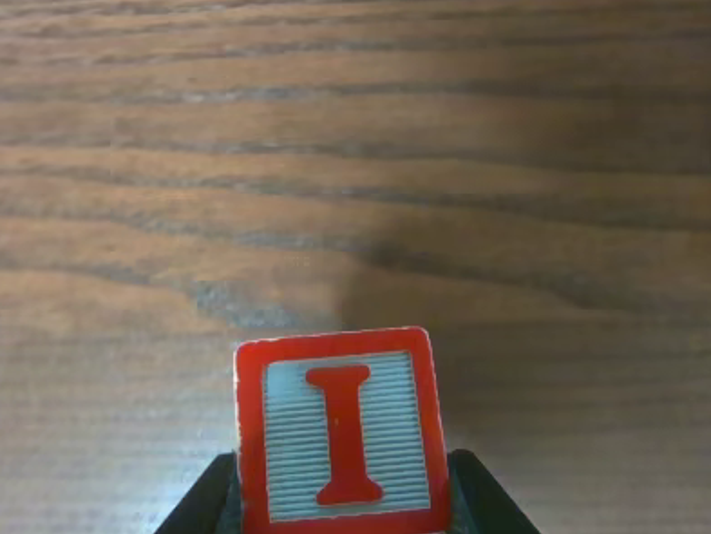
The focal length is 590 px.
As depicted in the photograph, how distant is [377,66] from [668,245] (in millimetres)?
85

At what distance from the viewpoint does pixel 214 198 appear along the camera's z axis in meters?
0.156

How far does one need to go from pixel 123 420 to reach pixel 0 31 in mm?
118

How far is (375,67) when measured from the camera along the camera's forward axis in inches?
6.13

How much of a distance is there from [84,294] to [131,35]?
0.241 feet

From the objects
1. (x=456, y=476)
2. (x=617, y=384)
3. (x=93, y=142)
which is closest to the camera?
(x=456, y=476)

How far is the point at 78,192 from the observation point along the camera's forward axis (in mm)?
160

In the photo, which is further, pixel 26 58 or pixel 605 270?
pixel 26 58

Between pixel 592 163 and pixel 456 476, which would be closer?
pixel 456 476

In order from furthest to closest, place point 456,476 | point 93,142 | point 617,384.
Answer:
point 93,142 > point 617,384 > point 456,476

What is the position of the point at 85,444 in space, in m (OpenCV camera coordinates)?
(-0.071, 0.047, 0.151)

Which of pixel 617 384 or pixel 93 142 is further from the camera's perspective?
pixel 93 142

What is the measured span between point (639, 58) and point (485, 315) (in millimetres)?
75

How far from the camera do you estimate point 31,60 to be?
166mm

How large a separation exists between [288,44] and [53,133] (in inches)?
2.78

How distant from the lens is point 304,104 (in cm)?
15.6

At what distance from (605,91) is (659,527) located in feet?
0.345

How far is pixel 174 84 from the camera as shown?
161 mm

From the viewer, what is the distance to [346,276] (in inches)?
5.89

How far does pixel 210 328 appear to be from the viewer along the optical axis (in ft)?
0.497

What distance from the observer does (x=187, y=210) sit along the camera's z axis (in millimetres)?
156

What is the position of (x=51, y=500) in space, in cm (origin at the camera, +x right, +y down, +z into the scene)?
(-8.1, 6.2, 15.0)

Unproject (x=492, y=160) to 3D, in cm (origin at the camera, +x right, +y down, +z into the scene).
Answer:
(3.4, -2.7, 15.0)
